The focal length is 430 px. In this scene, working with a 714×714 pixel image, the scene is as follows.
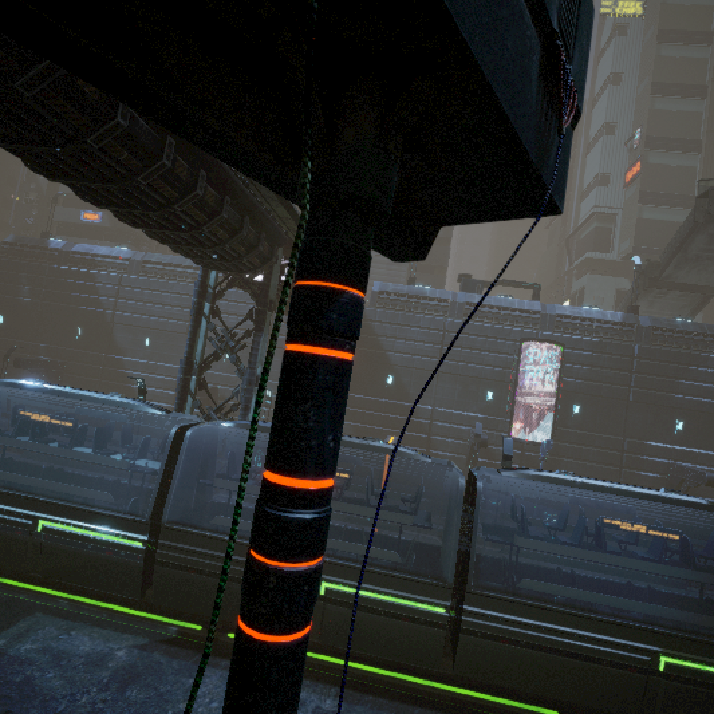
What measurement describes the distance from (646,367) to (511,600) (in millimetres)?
22353

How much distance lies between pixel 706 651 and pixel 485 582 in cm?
531

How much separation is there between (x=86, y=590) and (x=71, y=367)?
23828 millimetres

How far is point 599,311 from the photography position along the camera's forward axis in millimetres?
28271

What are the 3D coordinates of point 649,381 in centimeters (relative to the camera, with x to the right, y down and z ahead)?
(1848, 152, 2666)

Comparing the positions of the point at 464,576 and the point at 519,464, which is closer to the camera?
the point at 464,576

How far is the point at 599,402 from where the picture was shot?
1069 inches

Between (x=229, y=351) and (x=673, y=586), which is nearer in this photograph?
(x=673, y=586)

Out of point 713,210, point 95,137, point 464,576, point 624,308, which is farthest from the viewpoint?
point 624,308

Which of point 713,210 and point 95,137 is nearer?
point 95,137

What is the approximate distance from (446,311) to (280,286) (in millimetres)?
14483

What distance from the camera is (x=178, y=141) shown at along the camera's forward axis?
9127 millimetres

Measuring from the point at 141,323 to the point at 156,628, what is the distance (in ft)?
77.9

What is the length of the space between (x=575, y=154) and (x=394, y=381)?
4801cm

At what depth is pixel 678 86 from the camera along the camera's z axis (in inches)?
1722

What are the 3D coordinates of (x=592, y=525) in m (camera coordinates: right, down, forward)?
(14.82, 10.57, 26.70)

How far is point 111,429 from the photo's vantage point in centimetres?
1468

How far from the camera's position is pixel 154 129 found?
8.64 m

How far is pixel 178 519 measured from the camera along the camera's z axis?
12941mm

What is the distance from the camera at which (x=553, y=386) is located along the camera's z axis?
2741 centimetres

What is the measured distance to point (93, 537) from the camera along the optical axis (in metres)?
12.3

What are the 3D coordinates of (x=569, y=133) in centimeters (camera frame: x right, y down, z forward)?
(120, -126, 235)

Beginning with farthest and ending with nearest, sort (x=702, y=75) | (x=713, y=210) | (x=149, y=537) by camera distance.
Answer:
(x=702, y=75)
(x=713, y=210)
(x=149, y=537)
